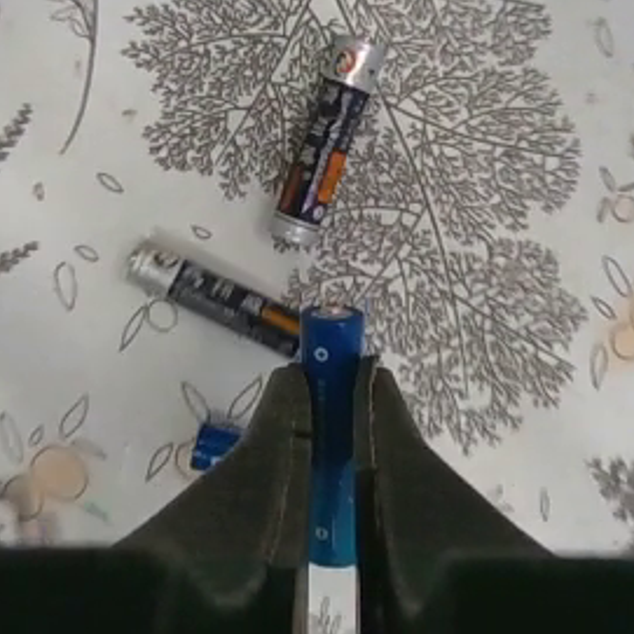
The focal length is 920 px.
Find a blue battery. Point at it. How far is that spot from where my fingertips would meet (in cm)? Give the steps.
Where the fingertips would meet: pixel (338, 388), depth ≈ 14.9 cm
Blue battery: pixel (333, 331), depth ≈ 14.0 cm
Ahead = object depth - fingertip depth = 14.0 - 14.9 = -0.9 cm
Right of the fingertips ≈ -0.1 cm
Down from the fingertips ≈ -1.0 cm
Distance = sqrt(ahead^2 + right^2 + down^2) = sqrt((-0.9)^2 + (-0.1)^2 + (-1.0)^2) = 1.3 cm
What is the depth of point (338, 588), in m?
0.204
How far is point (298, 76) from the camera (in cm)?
18.8
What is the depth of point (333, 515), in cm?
13.3
